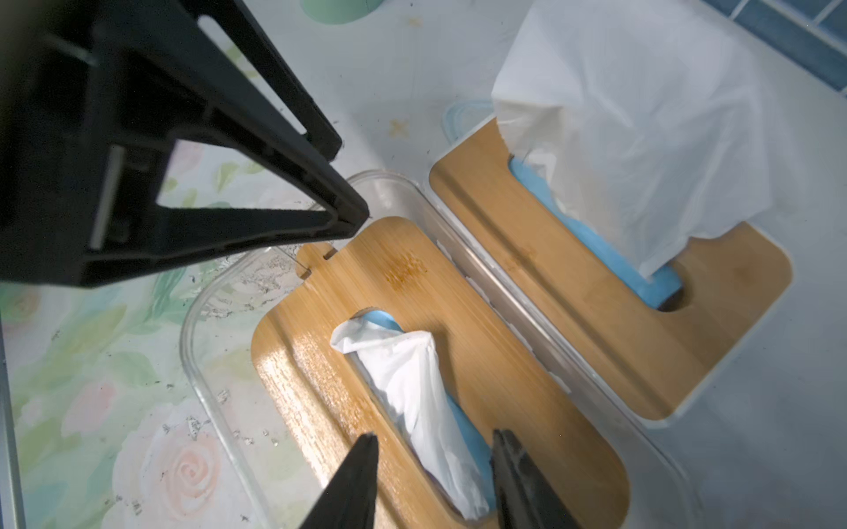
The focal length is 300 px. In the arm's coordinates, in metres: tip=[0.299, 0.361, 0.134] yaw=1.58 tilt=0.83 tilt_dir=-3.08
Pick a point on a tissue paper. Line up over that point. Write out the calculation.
Tissue paper: at (402, 380)
Going straight down, the gripper lands at: (434, 431)
Gap right in the picture ≈ -0.015 m
Gap up in the picture ≈ 0.020 m
Picture right, in the arm's axes = (cos(yaw), sin(yaw)) = (cos(1.58), sin(1.58)) = (-0.009, 1.000)
Picture up, in the arm's axes = (-sin(yaw), cos(yaw)) = (-1.000, -0.009)
Move = gap right × picture right + gap up × picture up = -0.015 × (-0.009, 1.000) + 0.020 × (-1.000, -0.009) = (-0.020, -0.015) m
Target = tip + move = (0.299, 0.361) + (-0.020, -0.015) = (0.279, 0.346) m
Length of the move = √((-0.020)² + (-0.015)²) = 0.025 m
Lined up before moving (within 0.02 m)? 0.025 ≥ 0.02, so no
